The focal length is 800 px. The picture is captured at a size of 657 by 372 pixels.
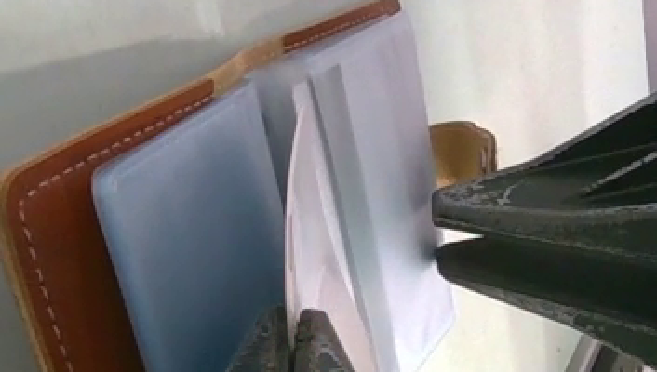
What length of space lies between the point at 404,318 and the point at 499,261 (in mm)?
29

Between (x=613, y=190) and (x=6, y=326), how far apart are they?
0.139m

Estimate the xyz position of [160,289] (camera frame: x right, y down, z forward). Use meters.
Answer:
(-0.026, 0.016, 0.124)

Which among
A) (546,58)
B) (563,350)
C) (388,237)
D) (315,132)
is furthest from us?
(563,350)

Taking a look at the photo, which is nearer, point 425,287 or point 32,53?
point 32,53

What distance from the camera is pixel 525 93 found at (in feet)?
1.133

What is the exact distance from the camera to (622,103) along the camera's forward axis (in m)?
0.505

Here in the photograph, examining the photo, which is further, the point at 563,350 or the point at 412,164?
the point at 563,350

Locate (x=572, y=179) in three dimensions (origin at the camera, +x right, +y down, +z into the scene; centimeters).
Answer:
(6.2, -0.1, 20.7)

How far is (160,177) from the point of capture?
0.126 metres

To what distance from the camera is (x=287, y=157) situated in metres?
0.164

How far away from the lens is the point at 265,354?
0.115 meters

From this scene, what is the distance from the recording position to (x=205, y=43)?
167 millimetres

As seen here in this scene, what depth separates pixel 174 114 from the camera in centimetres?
13.8

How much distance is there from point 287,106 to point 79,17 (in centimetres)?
4.6

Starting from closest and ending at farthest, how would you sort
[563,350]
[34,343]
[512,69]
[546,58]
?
[34,343], [512,69], [546,58], [563,350]

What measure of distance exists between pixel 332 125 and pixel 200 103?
0.041m

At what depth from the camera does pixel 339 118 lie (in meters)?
0.181

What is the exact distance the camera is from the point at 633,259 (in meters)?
0.178

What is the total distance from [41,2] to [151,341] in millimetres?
59

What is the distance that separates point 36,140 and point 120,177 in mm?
22

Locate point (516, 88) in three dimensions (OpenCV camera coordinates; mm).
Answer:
(77, -40, 336)
